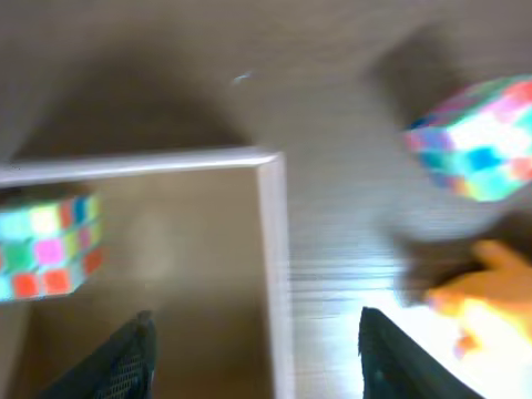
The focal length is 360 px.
Q1. Which way, right or left, should the cube near 33,239 be pushed, as seen from the camera, to bring it to the middle of the picture?
A1. right

Q2. When adding a border on one side to centre the orange toy near 521,306, which side is left without a border, left or right?
A2. left

Q3. What sign is the cube near 33,239's horizontal offset from centre if rightward counts as positive, positive or negative?
A3. negative

